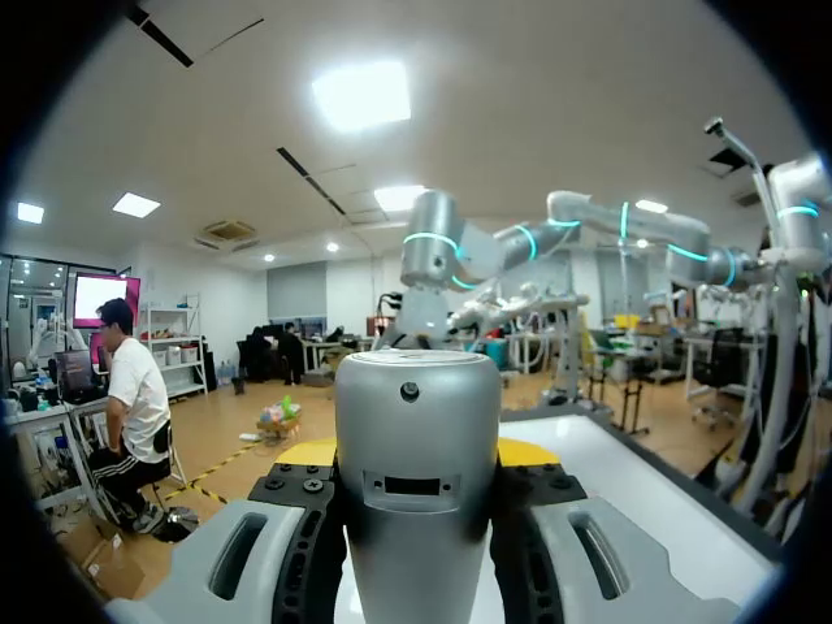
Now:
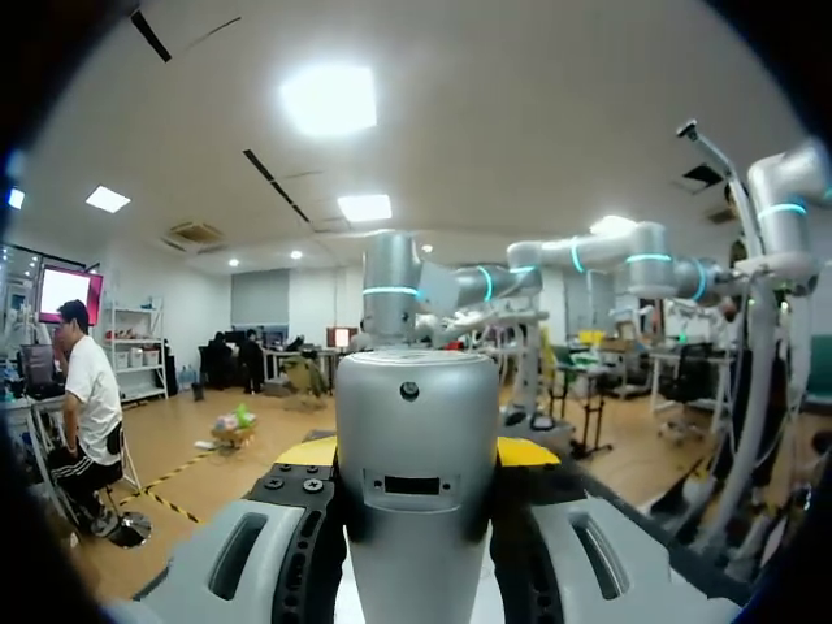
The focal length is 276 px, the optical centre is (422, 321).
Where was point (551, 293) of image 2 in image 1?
[588, 277]
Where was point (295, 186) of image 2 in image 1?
[330, 180]
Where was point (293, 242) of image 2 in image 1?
[328, 235]
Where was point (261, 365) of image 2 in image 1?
[301, 357]
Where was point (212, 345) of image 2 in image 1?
[250, 339]
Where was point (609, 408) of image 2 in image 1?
[646, 392]
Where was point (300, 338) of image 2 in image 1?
[340, 329]
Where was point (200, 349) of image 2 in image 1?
[239, 343]
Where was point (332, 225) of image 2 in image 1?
[368, 216]
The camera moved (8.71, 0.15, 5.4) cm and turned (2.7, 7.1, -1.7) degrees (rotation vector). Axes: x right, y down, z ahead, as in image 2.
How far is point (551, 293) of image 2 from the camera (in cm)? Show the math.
Same point in image 1: (588, 277)
Lens distortion: too large to triangulate
Estimated depth ≈ 437.2 cm
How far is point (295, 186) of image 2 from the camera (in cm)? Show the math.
Same point in image 1: (330, 180)
Lens distortion: too large to triangulate
Estimated depth ≈ 245.9 cm
